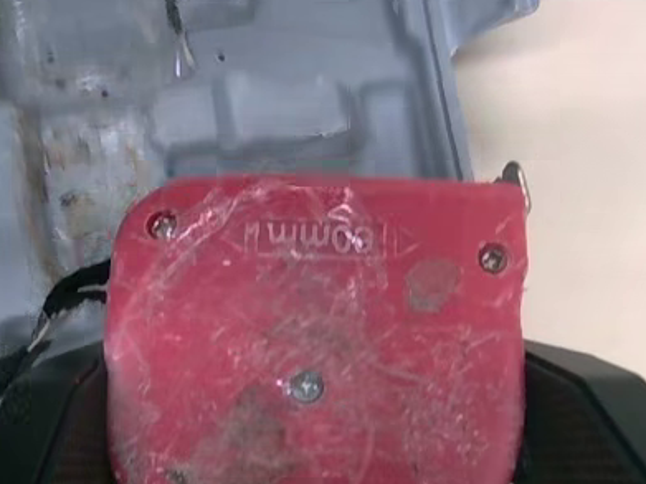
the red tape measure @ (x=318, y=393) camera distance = 3.3 inches
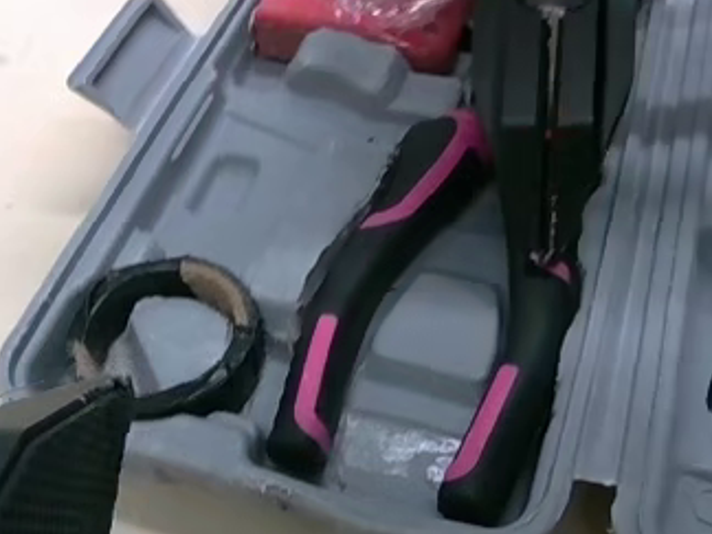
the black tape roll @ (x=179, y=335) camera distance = 7.5 inches
